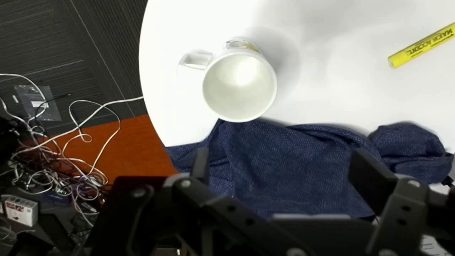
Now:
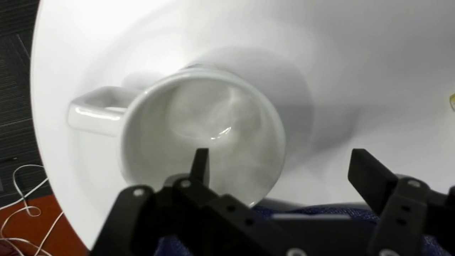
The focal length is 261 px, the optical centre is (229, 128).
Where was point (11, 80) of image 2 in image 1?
[60, 28]
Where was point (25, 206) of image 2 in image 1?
[80, 133]
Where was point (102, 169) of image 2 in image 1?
[174, 96]
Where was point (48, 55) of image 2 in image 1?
[148, 30]
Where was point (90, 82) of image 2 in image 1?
[170, 45]
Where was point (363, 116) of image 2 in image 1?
[330, 65]
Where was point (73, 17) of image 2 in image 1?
[162, 9]
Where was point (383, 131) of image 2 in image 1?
[342, 74]
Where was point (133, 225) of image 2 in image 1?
on the gripper
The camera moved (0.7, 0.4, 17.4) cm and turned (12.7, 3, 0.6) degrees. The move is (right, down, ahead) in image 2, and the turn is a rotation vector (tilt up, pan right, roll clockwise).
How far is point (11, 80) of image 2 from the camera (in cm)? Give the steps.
In image 1: (60, 28)
Lens distortion: small
Without the rotation = (60, 28) rotated by (-12.7, -3, -0.6) degrees = (50, 90)
Disparity in x = 50 - 11 = 39 px
Pixels from centre = 50 - 229 = -179 px
Depth = (focal length * move right - pixels from centre * move ahead) / disparity = (261 * 0.7 - (-179) * 17.4) / 39 = (182.7 - (-3114.6)) / 39 = 3297.3 / 39 = 84.5 cm
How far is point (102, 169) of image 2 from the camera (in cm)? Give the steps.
In image 1: (174, 96)
Lens distortion: small
Without the rotation = (174, 96) rotated by (-12.7, -3, -0.6) degrees = (160, 155)
Disparity in x = 160 - 102 = 58 px
Pixels from centre = 160 - 229 = -69 px
Depth = (focal length * move right - pixels from centre * move ahead) / disparity = (261 * 0.7 - (-69) * 17.4) / 58 = (182.7 - (-1200.6)) / 58 = 1383.3 / 58 = 23.8 cm
